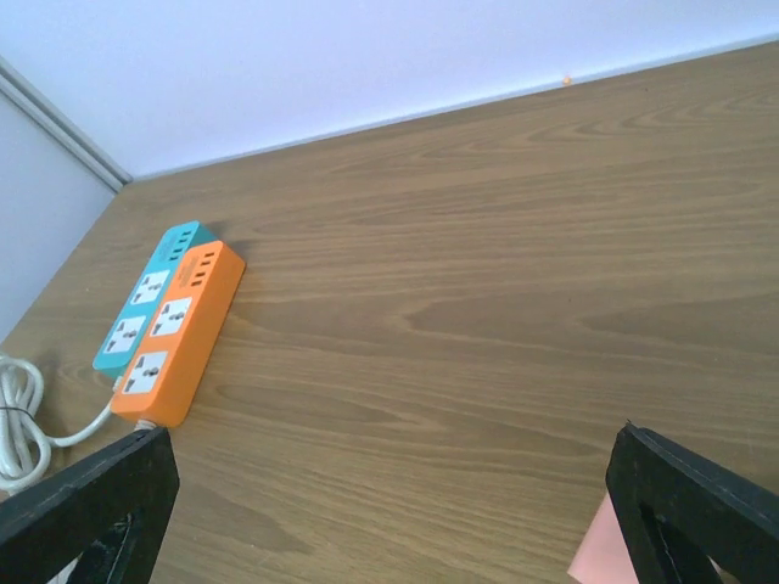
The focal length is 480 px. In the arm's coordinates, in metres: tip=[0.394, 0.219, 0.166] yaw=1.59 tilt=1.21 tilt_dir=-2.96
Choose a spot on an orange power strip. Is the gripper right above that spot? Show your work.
Orange power strip: at (158, 388)
Where the gripper would land: below the image
Error right in the image ≈ -0.234 m
Error up in the image ≈ 0.135 m
Image right, in the arm's axes = (cos(yaw), sin(yaw)) = (cos(1.59), sin(1.59)) = (-0.019, 1.000)
Image up, in the arm's axes = (-sin(yaw), cos(yaw)) = (-1.000, -0.019)
Move = error right × image right + error up × image up = -0.234 × (-0.019, 1.000) + 0.135 × (-1.000, -0.019) = (-0.131, -0.237) m
New position = tip + move = (0.394, 0.219) + (-0.131, -0.237) = (0.263, -0.018) m
Distance to move = √((-0.131)² + (-0.237)²) = 0.271 m
Lined up (within 0.02 m)? 0.271 ≥ 0.02, so no
